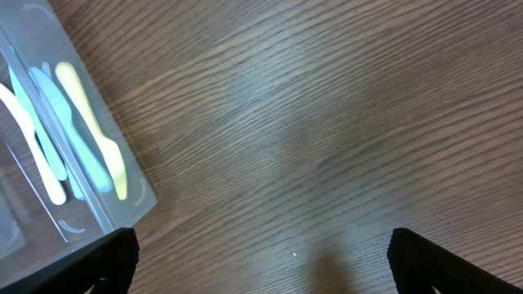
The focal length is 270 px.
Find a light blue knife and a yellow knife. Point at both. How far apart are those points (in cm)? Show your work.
Light blue knife: at (99, 175), depth: about 32.6 cm
Yellow knife: at (66, 73), depth: about 30.5 cm
Offset in the image plane: about 12.4 cm
Depth offset = 32.6 - 30.5 = 2.1 cm
Straight-line distance = sqrt(offset in the image plane^2 + depth offset^2) = sqrt(12.4^2 + 2.1^2) = 12.6 cm
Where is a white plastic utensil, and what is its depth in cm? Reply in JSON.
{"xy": [53, 187], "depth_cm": 34.3}
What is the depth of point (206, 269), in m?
0.338
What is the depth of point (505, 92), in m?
0.249
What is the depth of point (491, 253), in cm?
27.6
